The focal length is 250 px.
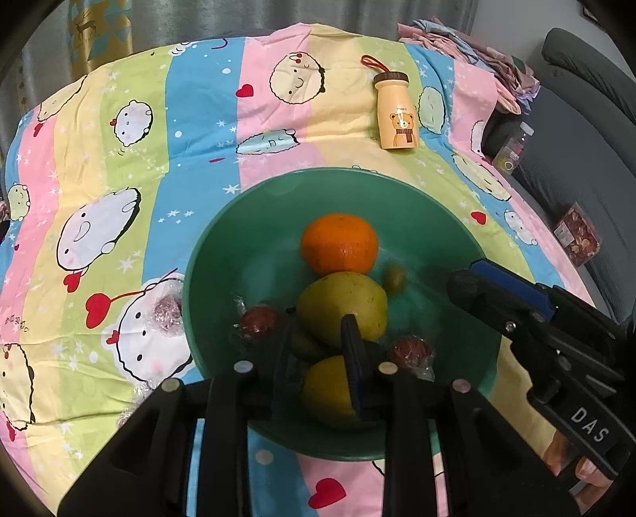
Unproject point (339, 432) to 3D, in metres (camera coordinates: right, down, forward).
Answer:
(0.010, 0.089, 0.103)

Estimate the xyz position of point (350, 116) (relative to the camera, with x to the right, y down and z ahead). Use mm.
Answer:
(55, -253, 374)

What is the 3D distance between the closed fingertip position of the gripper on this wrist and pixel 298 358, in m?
0.055

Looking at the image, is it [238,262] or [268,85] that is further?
[268,85]

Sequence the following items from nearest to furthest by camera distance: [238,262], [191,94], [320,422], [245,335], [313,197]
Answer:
[320,422] → [245,335] → [238,262] → [313,197] → [191,94]

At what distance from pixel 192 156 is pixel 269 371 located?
37.9 cm

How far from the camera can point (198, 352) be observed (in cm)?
10.3

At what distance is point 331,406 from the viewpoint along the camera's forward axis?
119mm

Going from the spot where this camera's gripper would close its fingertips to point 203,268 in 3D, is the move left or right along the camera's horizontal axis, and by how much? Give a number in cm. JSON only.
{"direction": "left", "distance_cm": 7.2}

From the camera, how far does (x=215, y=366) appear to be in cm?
10.9

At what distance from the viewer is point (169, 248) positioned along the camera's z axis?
22.2cm

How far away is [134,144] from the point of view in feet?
0.901

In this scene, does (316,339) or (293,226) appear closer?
(316,339)

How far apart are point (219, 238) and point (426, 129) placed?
47.9 cm

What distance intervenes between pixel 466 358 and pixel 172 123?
1.505ft

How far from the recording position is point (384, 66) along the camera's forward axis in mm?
311

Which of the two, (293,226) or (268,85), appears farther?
(268,85)

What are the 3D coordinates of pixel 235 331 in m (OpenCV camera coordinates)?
(-0.059, 0.051, 0.161)

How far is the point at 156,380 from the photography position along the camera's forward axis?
146 millimetres

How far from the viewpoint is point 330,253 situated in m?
0.187

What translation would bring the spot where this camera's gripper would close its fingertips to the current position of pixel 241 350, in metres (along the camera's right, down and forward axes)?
(-0.053, 0.027, 0.023)

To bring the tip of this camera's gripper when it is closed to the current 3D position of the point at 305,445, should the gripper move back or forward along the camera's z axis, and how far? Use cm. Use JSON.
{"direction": "back", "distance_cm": 5.0}

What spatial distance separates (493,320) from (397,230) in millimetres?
144

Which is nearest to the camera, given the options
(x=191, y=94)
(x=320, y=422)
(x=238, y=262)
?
(x=320, y=422)

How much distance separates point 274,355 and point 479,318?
91 millimetres

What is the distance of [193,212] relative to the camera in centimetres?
25.4

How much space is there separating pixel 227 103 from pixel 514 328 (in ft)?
1.350
